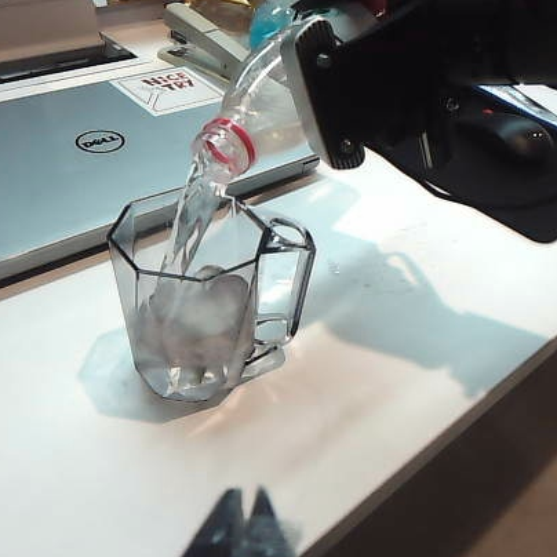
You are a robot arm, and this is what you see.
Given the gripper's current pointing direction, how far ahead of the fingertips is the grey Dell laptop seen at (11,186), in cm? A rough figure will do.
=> Estimated 37 centimetres.
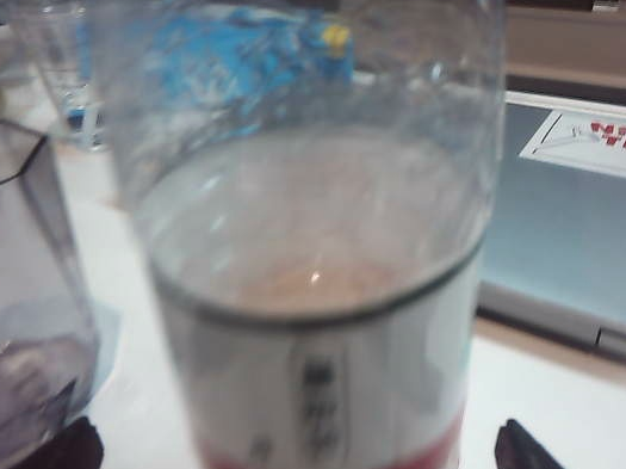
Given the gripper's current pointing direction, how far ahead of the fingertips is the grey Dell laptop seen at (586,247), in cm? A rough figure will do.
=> Estimated 16 centimetres.
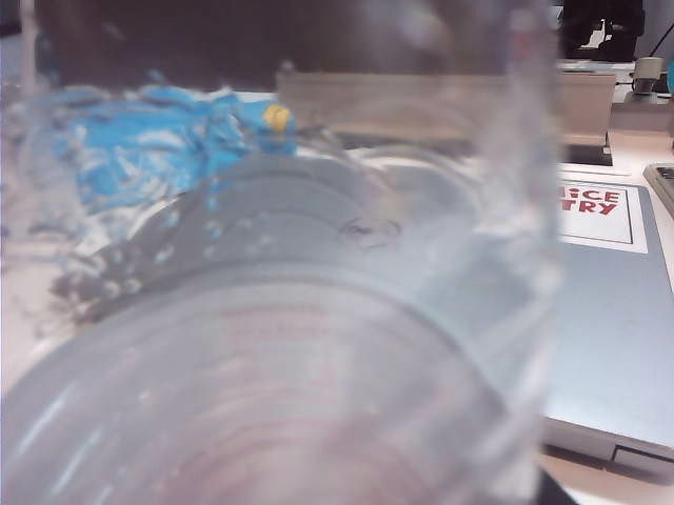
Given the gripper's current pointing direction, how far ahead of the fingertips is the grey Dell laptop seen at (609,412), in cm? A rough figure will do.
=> Estimated 6 centimetres.
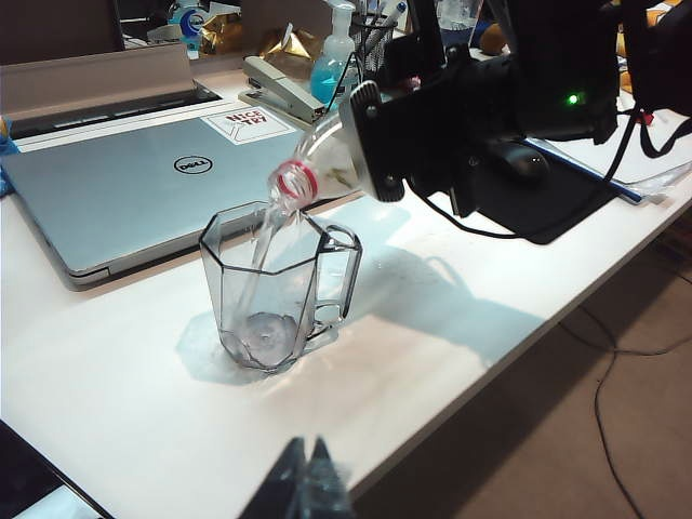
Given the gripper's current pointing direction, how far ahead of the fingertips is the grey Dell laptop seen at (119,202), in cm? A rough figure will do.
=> Estimated 37 centimetres.
